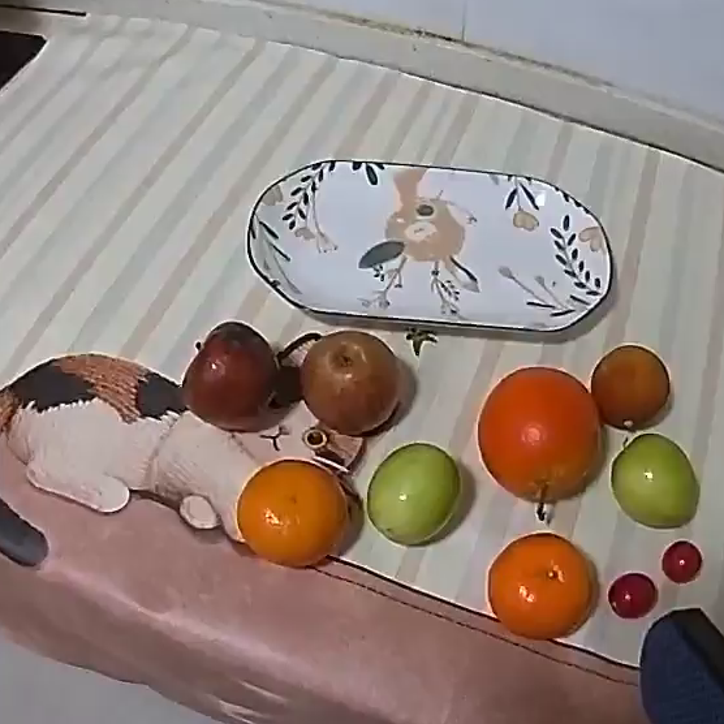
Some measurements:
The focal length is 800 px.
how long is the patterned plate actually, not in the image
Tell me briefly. Around 27.7cm, longest side.
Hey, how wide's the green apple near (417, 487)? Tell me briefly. I'd put it at 5.3cm.
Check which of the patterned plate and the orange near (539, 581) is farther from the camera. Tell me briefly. My answer is the patterned plate.
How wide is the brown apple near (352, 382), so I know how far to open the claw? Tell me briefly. Somewhere near 6.2cm.
